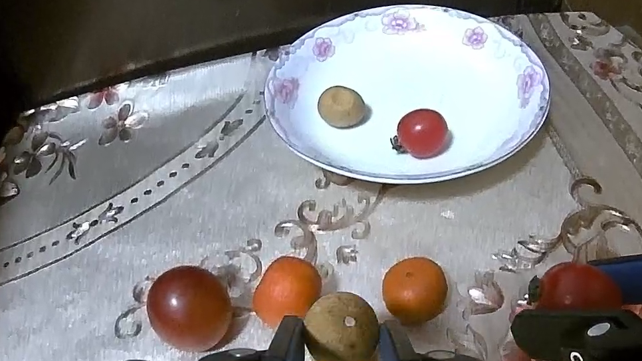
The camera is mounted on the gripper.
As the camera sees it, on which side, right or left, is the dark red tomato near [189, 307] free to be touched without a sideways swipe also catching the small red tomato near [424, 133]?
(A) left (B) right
A
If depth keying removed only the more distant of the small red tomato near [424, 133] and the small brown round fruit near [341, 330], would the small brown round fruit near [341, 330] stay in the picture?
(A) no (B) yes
B
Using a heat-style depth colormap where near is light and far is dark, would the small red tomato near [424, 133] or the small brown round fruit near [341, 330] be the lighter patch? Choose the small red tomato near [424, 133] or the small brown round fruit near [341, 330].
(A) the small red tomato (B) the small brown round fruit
B
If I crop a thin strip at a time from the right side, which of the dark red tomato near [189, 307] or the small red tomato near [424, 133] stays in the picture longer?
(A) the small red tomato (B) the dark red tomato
B
